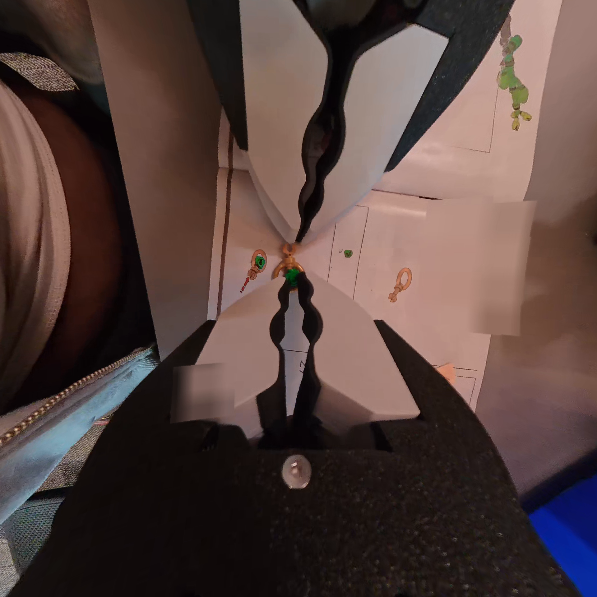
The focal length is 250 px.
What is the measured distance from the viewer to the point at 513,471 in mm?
171

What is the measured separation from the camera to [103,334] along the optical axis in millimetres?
192

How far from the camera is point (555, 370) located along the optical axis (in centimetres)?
16.3

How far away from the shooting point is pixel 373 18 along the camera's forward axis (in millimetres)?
84

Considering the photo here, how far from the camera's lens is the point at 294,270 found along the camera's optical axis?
145mm

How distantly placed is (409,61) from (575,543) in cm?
24.7

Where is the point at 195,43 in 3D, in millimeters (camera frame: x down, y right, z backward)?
(-136, -55, -133)

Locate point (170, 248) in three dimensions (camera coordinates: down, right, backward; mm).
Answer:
(-29, -74, -146)

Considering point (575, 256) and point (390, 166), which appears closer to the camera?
point (390, 166)

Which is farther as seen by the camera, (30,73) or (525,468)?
(30,73)

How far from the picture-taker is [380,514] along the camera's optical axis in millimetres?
44

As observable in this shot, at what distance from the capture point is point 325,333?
8.9 cm

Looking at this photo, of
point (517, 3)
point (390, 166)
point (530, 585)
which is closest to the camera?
point (530, 585)

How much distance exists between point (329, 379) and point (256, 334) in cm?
3.0

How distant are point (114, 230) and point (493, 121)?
258 millimetres

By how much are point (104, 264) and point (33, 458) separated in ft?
0.401

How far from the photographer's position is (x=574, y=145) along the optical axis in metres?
0.147
